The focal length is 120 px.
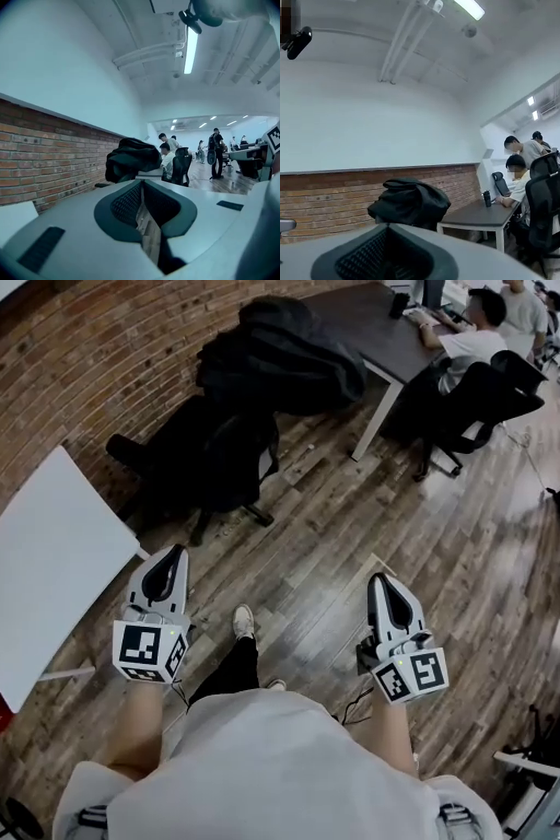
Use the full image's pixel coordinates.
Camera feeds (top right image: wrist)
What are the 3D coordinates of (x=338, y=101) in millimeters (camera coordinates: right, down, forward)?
(-869, -461, 1132)

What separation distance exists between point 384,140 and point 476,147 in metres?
1.878

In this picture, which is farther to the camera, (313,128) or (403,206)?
(313,128)

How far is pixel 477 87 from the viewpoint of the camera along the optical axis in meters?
2.538

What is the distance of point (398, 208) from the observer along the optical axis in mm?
431

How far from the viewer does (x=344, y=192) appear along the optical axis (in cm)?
86.3

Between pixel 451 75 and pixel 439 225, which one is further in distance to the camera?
pixel 451 75

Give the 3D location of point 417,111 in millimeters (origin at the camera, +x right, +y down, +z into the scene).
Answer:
(-29, -426, 1809)

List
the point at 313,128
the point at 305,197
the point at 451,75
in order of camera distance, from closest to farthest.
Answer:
the point at 305,197 < the point at 313,128 < the point at 451,75

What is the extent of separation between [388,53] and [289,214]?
78.55 inches

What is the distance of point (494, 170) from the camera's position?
2423mm

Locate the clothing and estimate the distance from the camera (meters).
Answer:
(412,202), 0.428 meters

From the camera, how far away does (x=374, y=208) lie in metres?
0.462

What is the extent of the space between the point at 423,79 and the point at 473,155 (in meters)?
1.676

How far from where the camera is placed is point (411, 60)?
1.872 m

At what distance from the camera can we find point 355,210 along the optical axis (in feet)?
2.783

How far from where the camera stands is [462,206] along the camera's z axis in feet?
5.431

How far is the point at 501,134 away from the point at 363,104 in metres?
4.200
